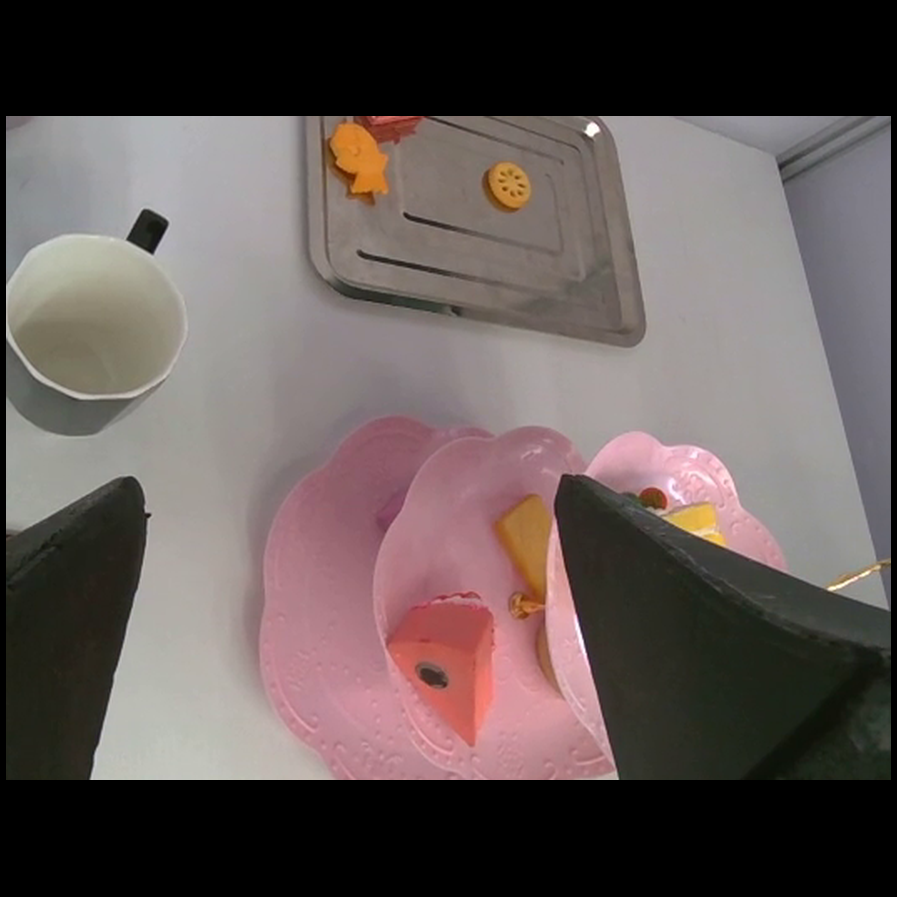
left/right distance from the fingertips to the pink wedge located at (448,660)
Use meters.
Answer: Right: 0.044 m.
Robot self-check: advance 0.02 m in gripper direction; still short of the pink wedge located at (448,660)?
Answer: Yep.
